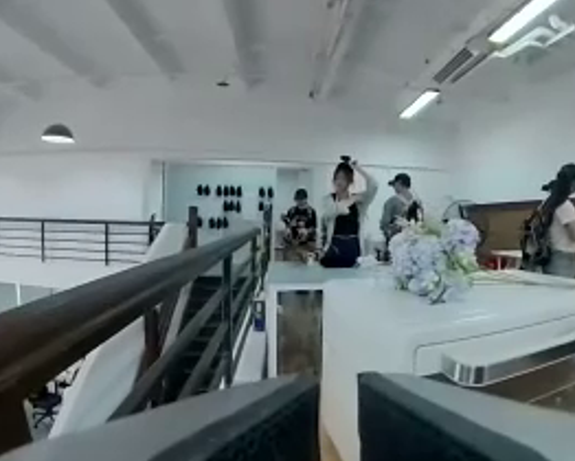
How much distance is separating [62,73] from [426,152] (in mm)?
7226

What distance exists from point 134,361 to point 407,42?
17.345 ft

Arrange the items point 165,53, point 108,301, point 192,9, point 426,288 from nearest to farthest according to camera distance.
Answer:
point 426,288, point 108,301, point 192,9, point 165,53

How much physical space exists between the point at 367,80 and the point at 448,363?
5784 mm

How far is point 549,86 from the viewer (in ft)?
11.131

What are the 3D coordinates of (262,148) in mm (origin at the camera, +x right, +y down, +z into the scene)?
(-496, -1548, 6151)

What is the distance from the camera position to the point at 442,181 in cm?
616.2

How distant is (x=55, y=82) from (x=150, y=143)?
2.399 metres

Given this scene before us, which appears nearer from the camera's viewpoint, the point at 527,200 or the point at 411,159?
the point at 527,200

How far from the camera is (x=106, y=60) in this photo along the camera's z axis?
16.911 ft

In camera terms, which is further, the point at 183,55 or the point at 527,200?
the point at 183,55

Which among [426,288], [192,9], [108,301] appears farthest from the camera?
[192,9]

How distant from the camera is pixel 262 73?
18.222 ft

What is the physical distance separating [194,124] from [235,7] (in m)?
2.821

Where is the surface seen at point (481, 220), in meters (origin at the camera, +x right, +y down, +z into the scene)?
(3.358, -0.138, 5.137)

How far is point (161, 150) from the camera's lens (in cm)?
605.1

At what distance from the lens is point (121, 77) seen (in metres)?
5.803

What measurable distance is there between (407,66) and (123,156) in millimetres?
5333

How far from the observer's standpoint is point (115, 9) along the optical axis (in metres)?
3.447

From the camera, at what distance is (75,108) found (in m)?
5.775

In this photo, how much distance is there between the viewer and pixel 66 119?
5.775 metres

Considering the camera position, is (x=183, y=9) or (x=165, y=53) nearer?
(x=183, y=9)

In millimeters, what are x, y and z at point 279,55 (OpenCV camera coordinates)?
(-178, -2760, 4860)
